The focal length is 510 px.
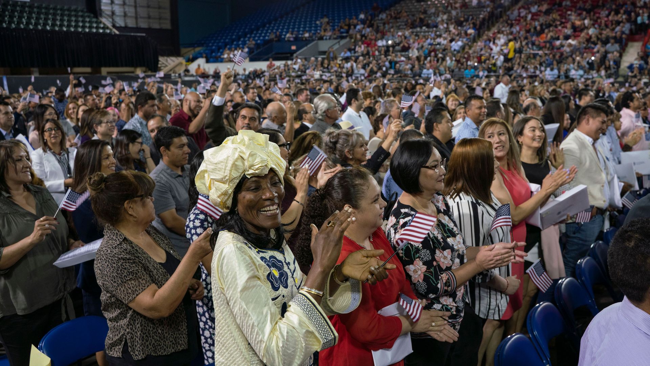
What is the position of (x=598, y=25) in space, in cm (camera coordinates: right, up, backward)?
(1077, 620, -2020)

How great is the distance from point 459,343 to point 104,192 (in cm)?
175

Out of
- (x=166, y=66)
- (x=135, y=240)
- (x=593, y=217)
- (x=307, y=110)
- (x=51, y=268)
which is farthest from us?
(x=166, y=66)

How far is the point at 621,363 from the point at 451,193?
1.41 m

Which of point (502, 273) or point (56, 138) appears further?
point (56, 138)

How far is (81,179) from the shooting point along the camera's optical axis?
321 cm

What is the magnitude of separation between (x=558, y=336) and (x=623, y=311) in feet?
4.73

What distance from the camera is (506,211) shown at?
2.42 m

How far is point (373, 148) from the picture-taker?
5.13 metres

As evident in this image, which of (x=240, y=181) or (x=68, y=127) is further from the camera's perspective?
(x=68, y=127)

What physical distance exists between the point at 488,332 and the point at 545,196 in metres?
0.88

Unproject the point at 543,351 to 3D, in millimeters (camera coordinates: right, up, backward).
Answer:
(943, -725, -2211)

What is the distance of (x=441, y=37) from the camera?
71.5ft

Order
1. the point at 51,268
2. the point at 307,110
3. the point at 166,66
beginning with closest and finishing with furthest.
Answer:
the point at 51,268 < the point at 307,110 < the point at 166,66

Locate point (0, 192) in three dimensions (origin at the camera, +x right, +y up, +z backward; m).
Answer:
(-1.73, -0.05, -2.73)

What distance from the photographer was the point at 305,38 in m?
25.4

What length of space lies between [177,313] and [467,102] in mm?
4128

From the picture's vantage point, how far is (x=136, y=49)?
20.9 m

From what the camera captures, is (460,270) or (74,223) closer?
(460,270)

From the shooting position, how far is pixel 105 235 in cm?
211

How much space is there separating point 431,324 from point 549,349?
181 centimetres

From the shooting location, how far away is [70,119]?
7832 mm

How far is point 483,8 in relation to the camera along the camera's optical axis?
2492cm
